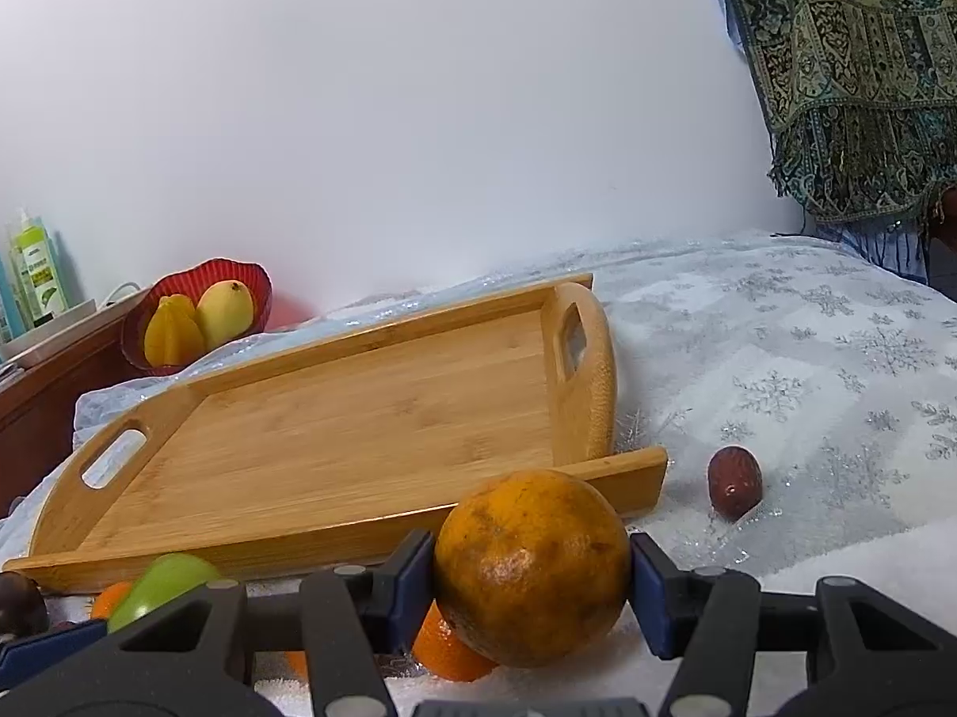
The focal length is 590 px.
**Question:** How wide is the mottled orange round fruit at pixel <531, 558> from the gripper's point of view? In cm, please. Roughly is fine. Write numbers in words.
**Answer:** four centimetres

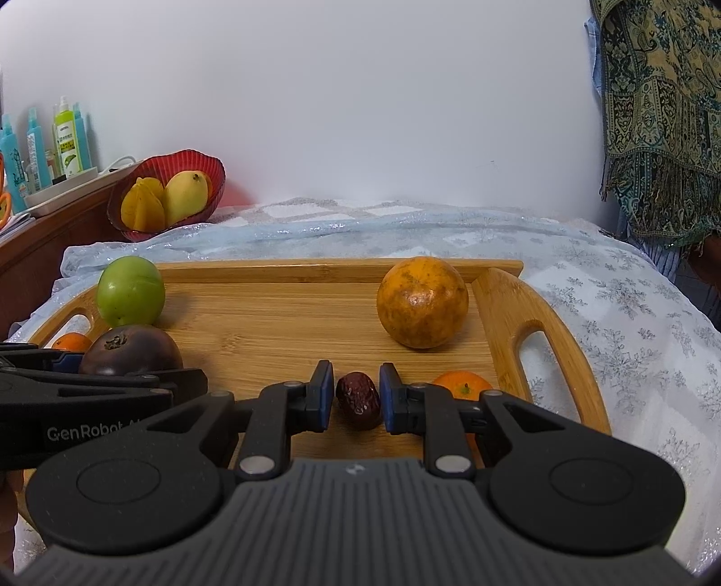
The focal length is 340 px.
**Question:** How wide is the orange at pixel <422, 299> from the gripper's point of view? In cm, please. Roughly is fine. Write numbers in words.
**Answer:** five centimetres

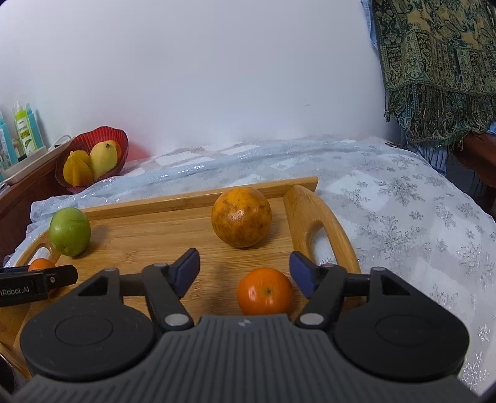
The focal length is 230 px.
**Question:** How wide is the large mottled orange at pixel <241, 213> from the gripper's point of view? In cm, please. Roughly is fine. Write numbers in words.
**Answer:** five centimetres

